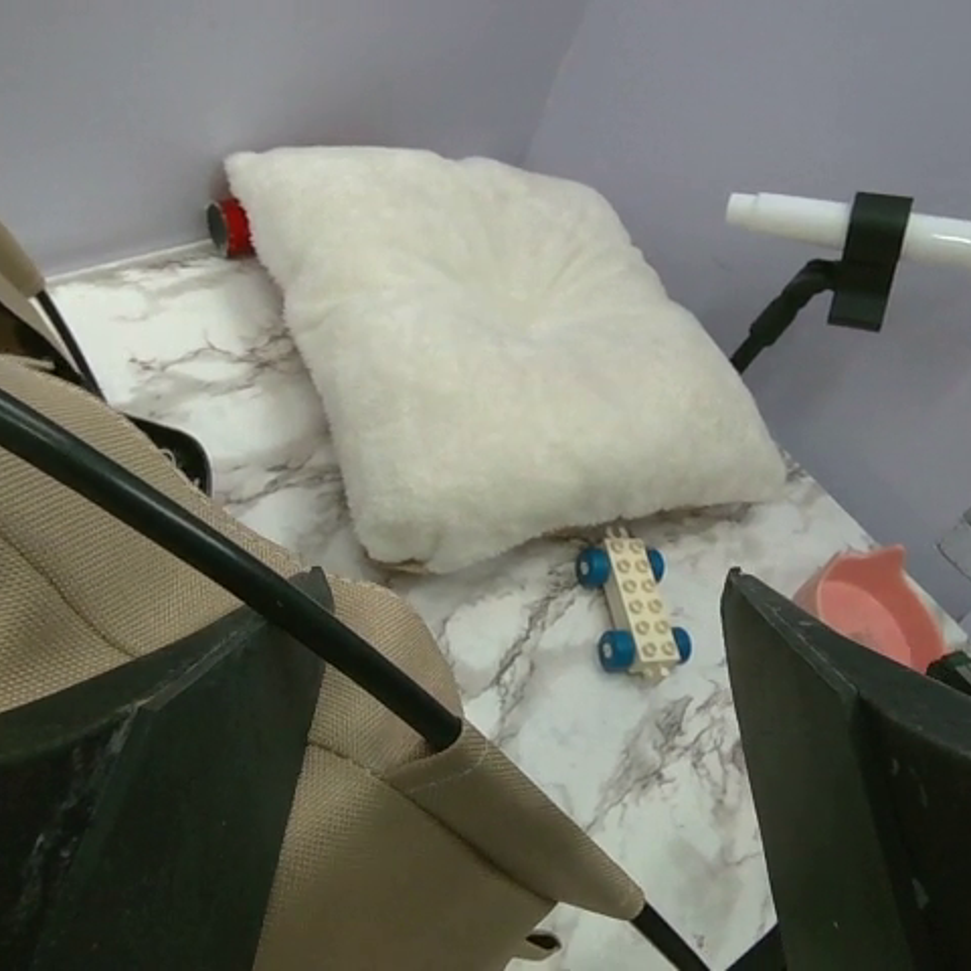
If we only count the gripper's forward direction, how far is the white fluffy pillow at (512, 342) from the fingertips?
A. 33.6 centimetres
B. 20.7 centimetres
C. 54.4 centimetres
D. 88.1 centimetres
A
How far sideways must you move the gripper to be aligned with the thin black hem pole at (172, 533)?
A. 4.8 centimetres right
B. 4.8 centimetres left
B
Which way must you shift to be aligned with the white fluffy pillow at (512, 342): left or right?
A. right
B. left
B
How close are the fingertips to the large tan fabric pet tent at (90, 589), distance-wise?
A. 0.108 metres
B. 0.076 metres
B
